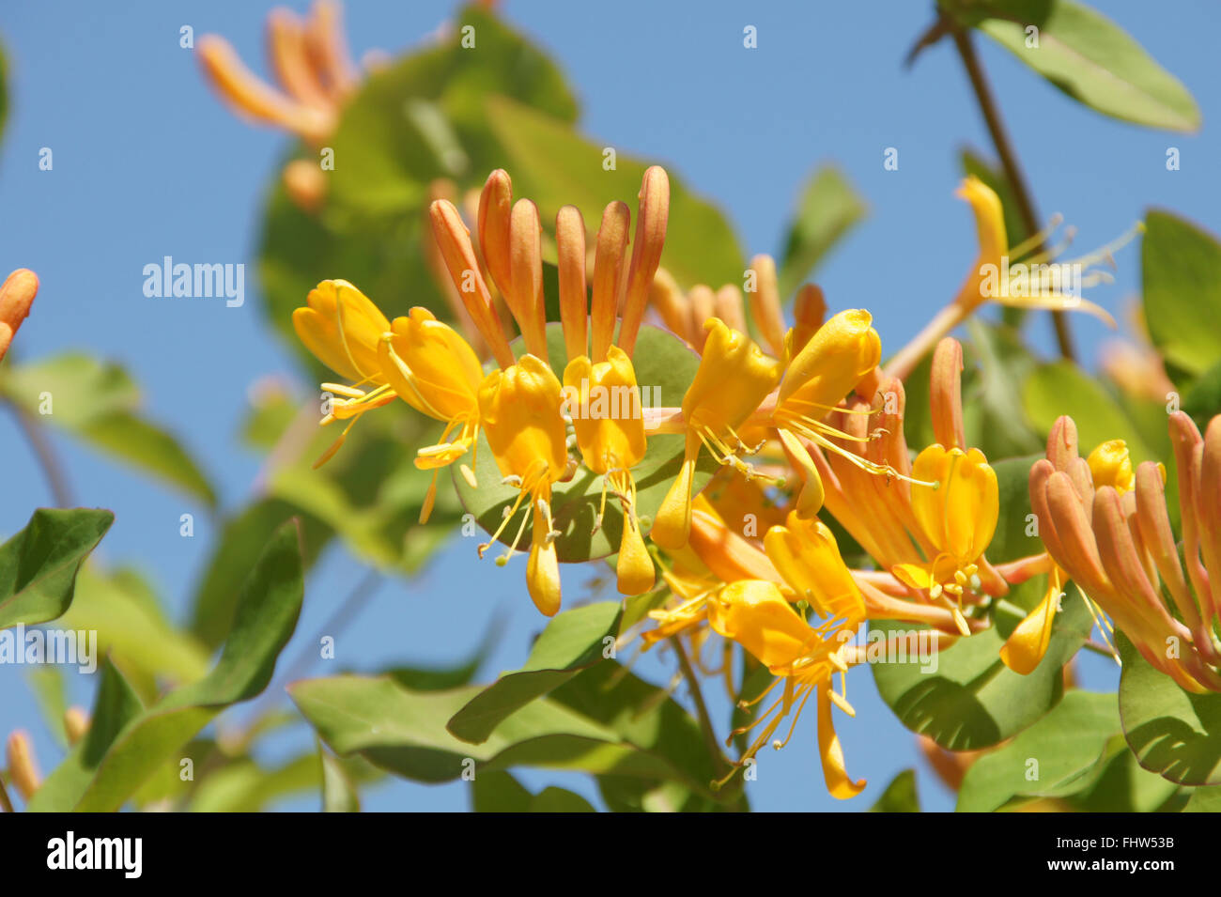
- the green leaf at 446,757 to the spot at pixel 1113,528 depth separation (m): 0.049
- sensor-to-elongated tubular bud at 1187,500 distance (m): 0.315
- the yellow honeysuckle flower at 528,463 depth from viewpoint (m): 0.305
